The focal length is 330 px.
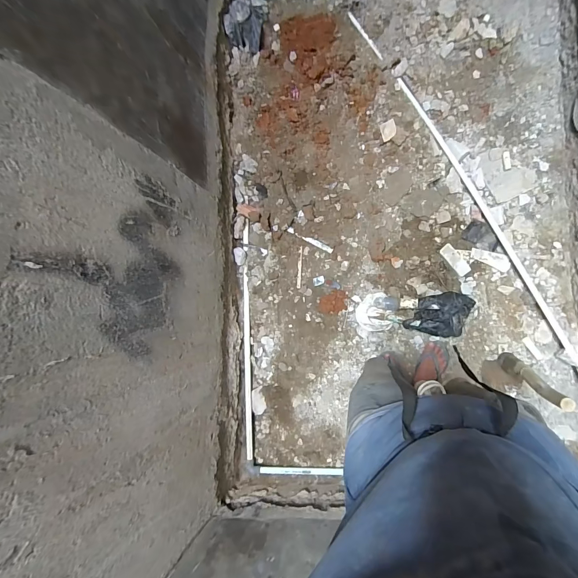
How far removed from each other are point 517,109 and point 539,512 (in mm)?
1580

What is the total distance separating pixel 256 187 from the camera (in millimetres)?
1558

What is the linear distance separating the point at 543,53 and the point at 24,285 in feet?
6.30

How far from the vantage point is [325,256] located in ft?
4.97

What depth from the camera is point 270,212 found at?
1.56m

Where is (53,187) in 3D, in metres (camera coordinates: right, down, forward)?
(-0.474, -0.210, 0.742)

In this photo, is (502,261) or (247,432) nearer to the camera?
(502,261)

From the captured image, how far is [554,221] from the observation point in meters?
1.22

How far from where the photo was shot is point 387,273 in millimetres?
1398

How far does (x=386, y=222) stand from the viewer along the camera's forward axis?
1393 mm

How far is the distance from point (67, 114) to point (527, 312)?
157.6 centimetres

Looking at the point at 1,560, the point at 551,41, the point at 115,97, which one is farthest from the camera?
the point at 551,41

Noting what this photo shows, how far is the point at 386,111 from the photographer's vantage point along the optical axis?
1.45m

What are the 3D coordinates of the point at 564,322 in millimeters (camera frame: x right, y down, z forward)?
(1096, 133, 1183)

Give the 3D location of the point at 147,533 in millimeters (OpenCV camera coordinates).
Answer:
(-377, 670, 971)

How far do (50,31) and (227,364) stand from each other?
114.3 centimetres

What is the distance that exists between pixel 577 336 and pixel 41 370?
1.65 metres

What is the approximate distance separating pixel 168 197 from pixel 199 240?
0.659ft

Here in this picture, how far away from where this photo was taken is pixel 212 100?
55.24 inches

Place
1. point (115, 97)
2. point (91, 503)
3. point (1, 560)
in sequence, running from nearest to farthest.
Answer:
point (1, 560) < point (91, 503) < point (115, 97)

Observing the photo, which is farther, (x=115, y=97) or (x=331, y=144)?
(x=331, y=144)

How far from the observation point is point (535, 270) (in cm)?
123.4

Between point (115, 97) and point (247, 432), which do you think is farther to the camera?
point (247, 432)
